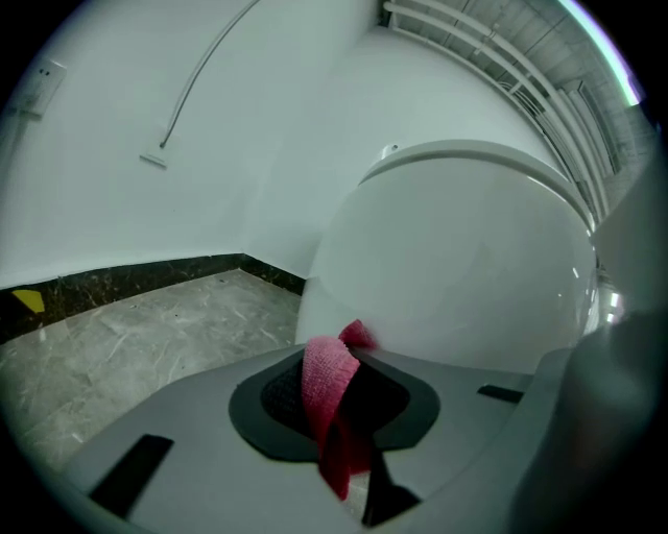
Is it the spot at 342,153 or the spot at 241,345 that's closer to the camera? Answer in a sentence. Between the spot at 342,153 and the spot at 241,345, the one that comes first in depth is the spot at 241,345.
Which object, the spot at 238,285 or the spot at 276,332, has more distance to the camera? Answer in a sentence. Of the spot at 238,285 and the spot at 276,332, the one with the larger depth is the spot at 238,285.
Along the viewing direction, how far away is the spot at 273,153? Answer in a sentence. Seen from the camera, the spot at 273,153 lies at a depth of 70.7 centimetres.
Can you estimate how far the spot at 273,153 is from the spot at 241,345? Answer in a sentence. Between the spot at 241,345 and the spot at 273,153, the distance is 89.0 centimetres.
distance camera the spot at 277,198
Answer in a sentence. The distance from the camera to the spot at 277,198 is 78.2 centimetres.
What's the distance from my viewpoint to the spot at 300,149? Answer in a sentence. In camera coordinates, the spot at 300,149 has a depth of 74.7 centimetres.
